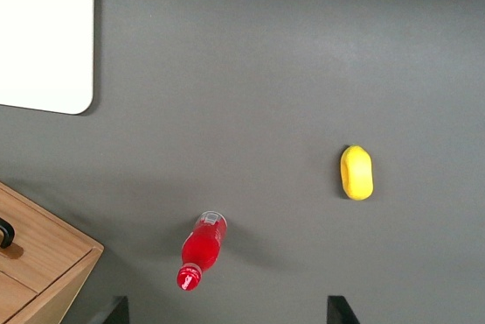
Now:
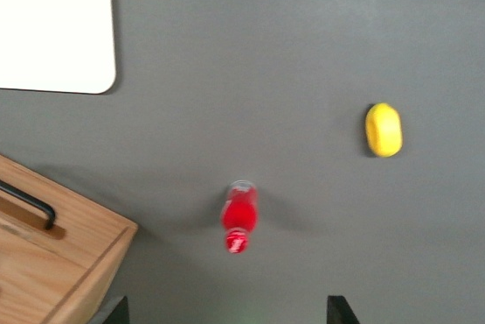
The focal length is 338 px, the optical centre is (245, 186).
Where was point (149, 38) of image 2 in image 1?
[129, 64]
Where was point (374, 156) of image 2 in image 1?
[346, 197]
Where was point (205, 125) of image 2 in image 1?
[179, 153]
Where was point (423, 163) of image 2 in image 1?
[397, 208]
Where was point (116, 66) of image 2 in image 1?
[94, 89]
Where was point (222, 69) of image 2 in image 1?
[198, 100]
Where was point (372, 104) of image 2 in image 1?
[347, 146]
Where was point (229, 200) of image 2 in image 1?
[192, 233]
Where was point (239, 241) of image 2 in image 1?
[190, 278]
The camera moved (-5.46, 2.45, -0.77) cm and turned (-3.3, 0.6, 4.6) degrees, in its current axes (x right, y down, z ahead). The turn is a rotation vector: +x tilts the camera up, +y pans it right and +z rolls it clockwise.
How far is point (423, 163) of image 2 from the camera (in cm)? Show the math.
In image 1: (397, 208)
Lens distortion: small
Without the rotation = (397, 208) rotated by (3.3, -0.6, -4.6) degrees = (393, 176)
Parallax in x = 393 - 423 = -30 px
Pixels from centre = 393 - 245 = 148 px
Depth = (focal length × move right - pixels from centre × move ahead) / parallax = (338 × (-5.46) - 148 × (-0.77)) / (-30) = (-1845.48 - (-113.96)) / (-30) = -1731.52 / (-30) = 57.7 cm
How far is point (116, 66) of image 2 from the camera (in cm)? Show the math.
In image 1: (94, 89)
Lens distortion: small
Without the rotation = (94, 89) rotated by (3.3, -0.6, -4.6) degrees = (79, 80)
Parallax in x = 79 - 116 = -37 px
Pixels from centre = 79 - 245 = -166 px
Depth = (focal length × move right - pixels from centre × move ahead) / parallax = (338 × (-5.46) - (-166) × (-0.77)) / (-37) = (-1845.48 - 127.82) / (-37) = -1973.3 / (-37) = 53.3 cm
